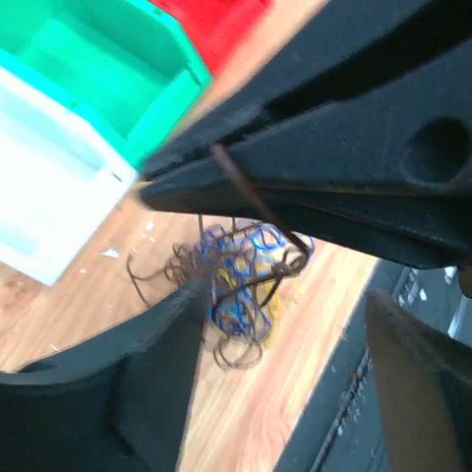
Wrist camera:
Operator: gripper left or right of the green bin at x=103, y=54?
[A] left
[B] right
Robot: B
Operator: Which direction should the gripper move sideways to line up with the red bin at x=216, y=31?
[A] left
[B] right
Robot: A
